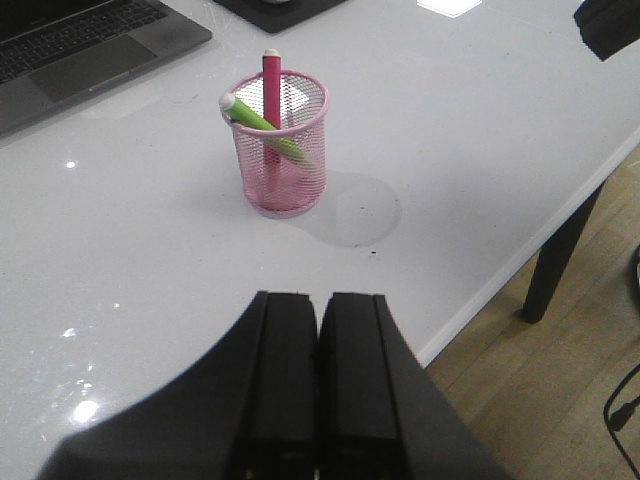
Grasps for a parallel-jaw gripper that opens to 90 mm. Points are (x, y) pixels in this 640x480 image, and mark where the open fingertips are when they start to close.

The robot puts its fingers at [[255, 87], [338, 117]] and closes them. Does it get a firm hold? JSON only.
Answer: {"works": true}

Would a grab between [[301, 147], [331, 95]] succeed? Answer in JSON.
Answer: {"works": false, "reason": "finger_hits_object"}

